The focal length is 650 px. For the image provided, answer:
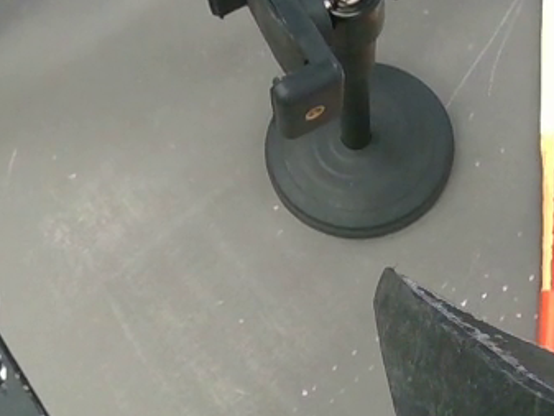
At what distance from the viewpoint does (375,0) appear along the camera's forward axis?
24.0 cm

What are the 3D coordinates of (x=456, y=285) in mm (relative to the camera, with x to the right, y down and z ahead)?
(100, 44, 379)

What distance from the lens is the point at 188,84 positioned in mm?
438

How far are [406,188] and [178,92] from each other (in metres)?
0.166

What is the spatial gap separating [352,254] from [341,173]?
1.90 inches

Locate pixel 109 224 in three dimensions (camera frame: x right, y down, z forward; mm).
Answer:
(-111, 11, 417)

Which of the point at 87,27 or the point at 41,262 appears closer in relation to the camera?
the point at 41,262

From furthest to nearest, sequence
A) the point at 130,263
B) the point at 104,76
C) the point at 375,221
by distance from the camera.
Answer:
the point at 104,76 > the point at 130,263 > the point at 375,221

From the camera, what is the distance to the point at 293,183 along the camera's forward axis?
15.60 inches

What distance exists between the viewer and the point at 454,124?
0.405 metres

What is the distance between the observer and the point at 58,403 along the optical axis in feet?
1.275

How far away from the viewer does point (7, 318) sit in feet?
1.340

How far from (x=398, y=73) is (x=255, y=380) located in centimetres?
20.6

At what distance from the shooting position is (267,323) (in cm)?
38.7

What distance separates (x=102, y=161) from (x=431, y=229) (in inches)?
8.54

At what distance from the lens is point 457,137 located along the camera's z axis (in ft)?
1.323

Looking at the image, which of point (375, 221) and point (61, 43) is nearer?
point (375, 221)

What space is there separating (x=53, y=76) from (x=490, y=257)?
0.318 meters

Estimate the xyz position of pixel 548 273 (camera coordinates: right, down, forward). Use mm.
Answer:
(145, 35, 365)

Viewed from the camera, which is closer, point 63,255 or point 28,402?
point 28,402

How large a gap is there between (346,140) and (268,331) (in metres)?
0.122

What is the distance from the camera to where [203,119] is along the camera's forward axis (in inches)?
16.91

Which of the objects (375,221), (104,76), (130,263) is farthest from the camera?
(104,76)
